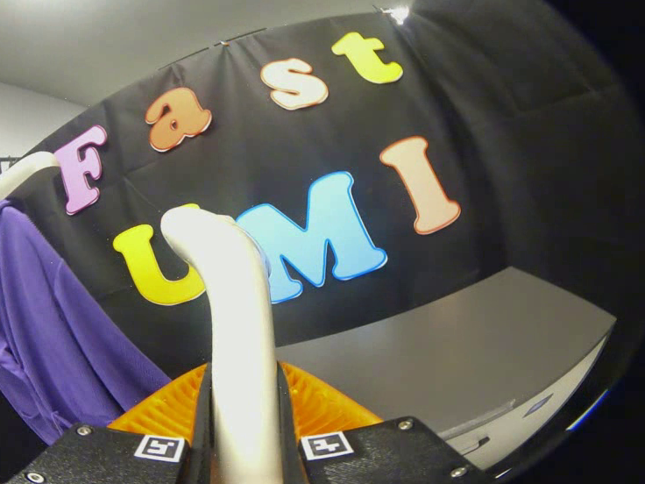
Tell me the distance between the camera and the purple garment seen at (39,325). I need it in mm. 200 millimetres
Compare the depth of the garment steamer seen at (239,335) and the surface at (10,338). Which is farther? the surface at (10,338)
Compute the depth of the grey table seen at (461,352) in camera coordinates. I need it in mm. 345 millimetres
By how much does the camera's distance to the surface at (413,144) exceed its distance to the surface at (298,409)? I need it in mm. 683 millimetres
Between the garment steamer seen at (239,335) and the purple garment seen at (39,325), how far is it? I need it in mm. 308 millimetres
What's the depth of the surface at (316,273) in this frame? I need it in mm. 780 millimetres
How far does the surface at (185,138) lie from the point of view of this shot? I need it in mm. 757 millimetres
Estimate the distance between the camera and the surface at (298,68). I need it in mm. 774 millimetres
